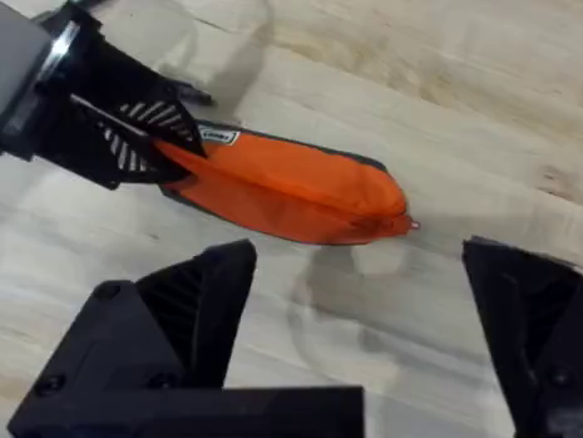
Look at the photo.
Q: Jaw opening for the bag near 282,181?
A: Roughly 8.2 cm.
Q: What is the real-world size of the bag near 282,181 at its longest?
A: 18.7 cm.
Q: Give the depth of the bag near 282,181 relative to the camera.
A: Close to 35.2 cm.
